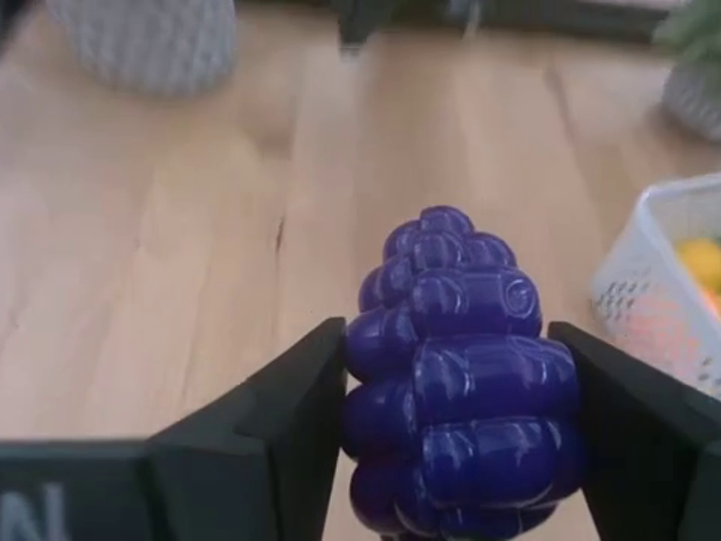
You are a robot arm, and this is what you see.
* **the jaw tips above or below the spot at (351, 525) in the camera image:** Above.
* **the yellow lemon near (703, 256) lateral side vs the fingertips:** Right.
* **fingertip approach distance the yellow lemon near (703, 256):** 0.19 m.
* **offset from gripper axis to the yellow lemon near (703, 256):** Right 0.18 m, then down 0.05 m.
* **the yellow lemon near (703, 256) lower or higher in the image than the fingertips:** Higher.
